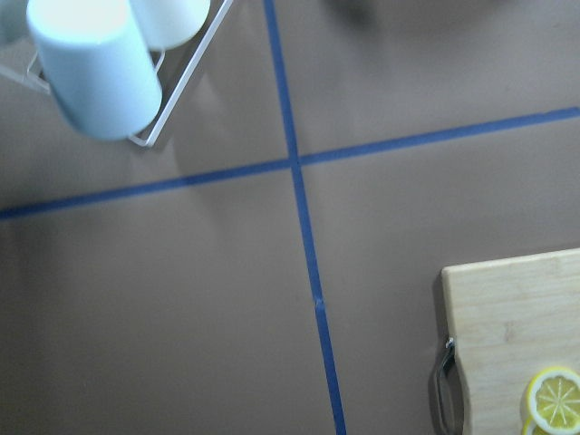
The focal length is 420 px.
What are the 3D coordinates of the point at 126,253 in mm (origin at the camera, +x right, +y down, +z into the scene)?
(-157, 32, 403)

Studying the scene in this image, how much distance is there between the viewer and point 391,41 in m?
0.391

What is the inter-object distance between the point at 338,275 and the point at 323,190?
3.18 inches

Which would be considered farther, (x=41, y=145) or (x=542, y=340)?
(x=41, y=145)

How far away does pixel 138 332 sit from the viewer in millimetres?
404

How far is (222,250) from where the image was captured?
401 millimetres

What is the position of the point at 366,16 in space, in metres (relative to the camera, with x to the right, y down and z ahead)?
(0.071, -0.189, 0.392)

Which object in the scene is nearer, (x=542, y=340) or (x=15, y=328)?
(x=542, y=340)

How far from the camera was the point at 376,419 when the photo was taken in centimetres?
40.0

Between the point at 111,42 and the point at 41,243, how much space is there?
239 mm

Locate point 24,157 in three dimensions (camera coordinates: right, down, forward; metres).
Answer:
(-0.255, -0.060, 0.404)

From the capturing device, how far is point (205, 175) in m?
0.400

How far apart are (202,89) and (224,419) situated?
1.033 ft

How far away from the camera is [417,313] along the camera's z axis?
0.397m

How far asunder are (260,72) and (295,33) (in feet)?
0.160

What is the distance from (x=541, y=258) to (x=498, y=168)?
0.090m

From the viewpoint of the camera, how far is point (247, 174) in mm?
398

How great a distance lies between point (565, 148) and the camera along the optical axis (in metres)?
0.390

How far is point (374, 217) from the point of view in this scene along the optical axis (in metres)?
0.396

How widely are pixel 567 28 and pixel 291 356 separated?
15.73 inches
